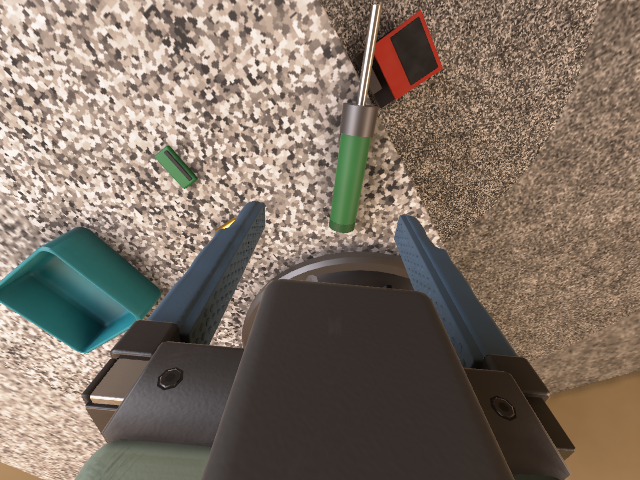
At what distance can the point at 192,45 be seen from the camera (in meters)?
0.200

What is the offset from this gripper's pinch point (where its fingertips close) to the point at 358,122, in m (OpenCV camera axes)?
(0.021, -0.073, 0.029)

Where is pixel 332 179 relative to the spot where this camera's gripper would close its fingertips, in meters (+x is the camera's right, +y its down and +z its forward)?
(0.005, -0.043, 0.078)

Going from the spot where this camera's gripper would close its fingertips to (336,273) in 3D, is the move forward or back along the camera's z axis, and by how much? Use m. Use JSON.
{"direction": "forward", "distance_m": 0.105}

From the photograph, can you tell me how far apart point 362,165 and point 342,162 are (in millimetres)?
16

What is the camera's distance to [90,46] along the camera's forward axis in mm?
203

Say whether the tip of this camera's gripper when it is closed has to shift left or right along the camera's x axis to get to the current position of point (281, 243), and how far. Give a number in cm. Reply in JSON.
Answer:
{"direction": "left", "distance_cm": 4.6}

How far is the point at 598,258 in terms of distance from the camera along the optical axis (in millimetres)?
1133

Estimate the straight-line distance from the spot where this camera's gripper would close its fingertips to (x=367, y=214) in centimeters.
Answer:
10.2

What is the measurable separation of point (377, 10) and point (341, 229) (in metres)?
0.154

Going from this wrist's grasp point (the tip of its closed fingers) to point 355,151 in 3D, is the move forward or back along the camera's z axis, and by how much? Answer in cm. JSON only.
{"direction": "forward", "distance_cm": 4.1}

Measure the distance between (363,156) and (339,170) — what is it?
2.2 cm

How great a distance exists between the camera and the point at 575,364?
4.794 feet

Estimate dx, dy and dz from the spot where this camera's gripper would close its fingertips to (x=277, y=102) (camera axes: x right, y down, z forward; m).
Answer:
(-0.040, -0.097, 0.048)

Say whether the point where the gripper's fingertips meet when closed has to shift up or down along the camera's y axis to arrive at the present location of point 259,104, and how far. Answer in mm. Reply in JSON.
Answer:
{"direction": "up", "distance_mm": 96}

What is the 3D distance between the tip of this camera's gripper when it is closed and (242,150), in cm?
12.0

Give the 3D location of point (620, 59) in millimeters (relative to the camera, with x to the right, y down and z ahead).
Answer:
(880, -529, 799)

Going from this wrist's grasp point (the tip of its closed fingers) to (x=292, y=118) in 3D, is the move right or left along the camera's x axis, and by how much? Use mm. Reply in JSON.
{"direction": "left", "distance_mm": 29}

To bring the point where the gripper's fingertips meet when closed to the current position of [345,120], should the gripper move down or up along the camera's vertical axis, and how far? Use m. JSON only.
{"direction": "up", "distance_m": 0.076}

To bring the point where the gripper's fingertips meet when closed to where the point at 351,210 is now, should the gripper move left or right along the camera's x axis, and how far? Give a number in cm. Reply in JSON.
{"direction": "right", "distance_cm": 2.0}
